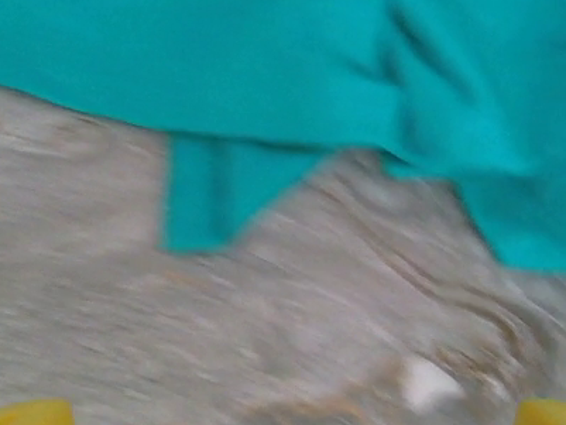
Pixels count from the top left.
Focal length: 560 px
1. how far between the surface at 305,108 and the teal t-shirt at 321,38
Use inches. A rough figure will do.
1 in
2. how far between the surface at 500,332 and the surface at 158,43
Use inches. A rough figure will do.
7 in
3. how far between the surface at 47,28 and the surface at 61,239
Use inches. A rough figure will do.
4 in
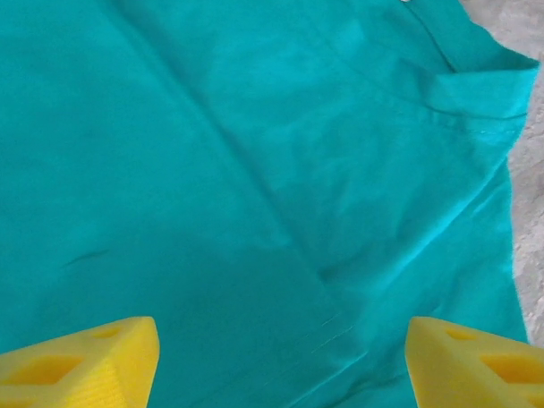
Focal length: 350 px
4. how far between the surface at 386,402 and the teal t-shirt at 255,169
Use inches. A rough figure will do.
4 in
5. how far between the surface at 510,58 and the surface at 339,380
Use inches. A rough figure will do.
6 in
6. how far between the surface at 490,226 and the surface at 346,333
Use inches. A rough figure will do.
3 in
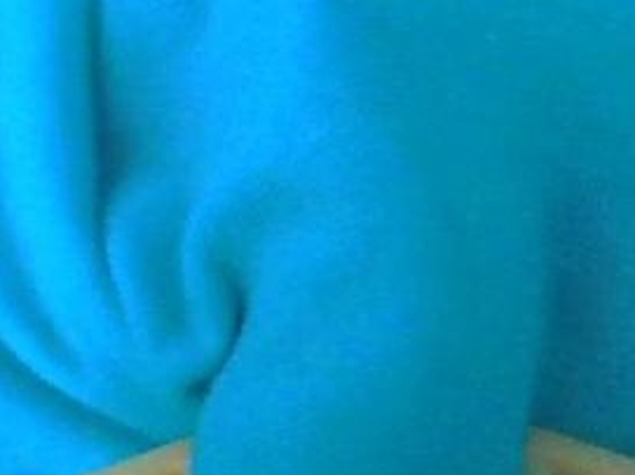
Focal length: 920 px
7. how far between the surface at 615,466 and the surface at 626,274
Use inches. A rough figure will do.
1 in
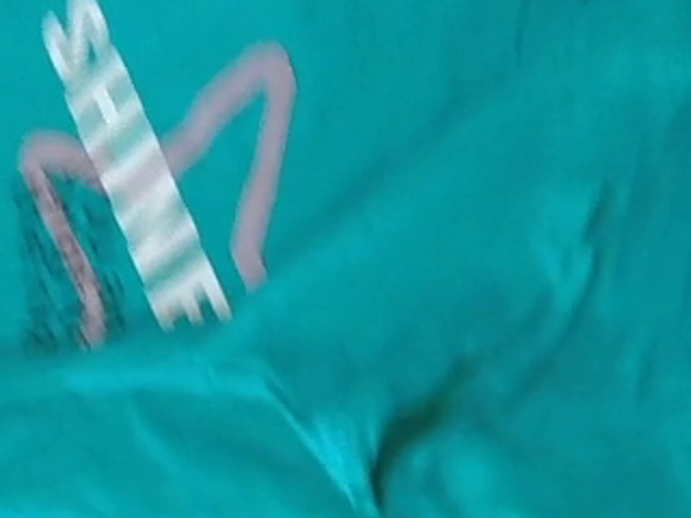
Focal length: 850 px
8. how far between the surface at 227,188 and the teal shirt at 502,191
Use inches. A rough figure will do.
4 in
